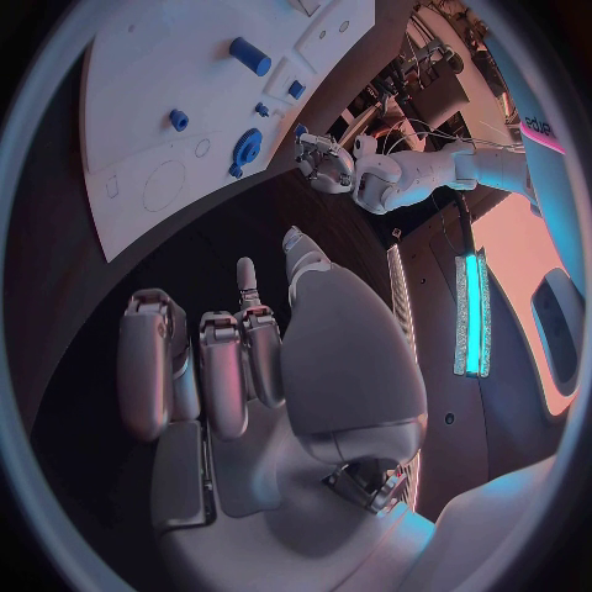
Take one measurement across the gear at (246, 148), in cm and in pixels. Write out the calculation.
Physical span ≈ 7.8 cm
Endpoints: (229, 172), (260, 131)
Apparent span = √((260 − 229)² + (172 − 131)²) = 51 px
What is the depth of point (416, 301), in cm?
155.8
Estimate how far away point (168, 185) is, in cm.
15.6
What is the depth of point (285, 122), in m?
0.28
